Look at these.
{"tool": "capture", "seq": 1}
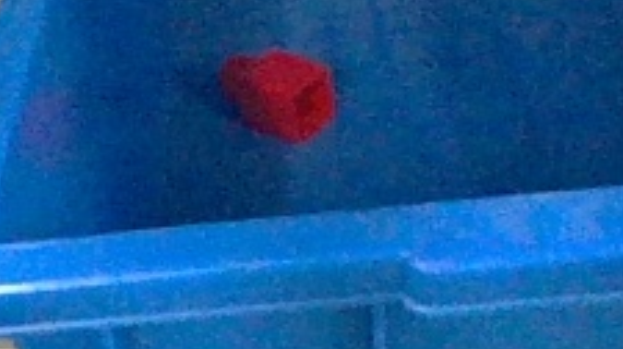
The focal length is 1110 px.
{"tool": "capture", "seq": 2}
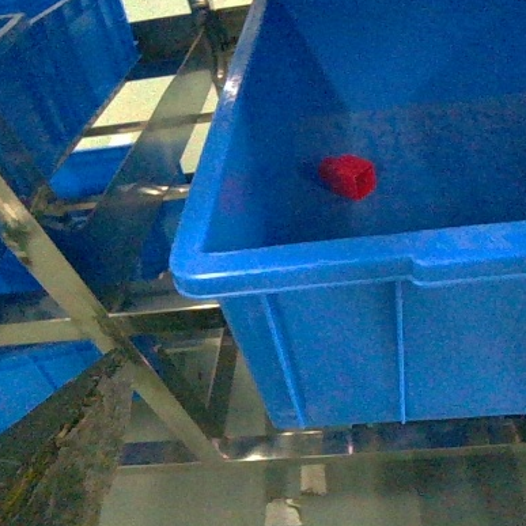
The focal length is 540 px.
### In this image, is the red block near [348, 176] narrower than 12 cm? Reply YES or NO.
YES

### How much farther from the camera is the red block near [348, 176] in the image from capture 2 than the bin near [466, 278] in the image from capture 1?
31.2 cm

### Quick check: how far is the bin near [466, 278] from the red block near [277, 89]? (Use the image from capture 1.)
32.9 cm

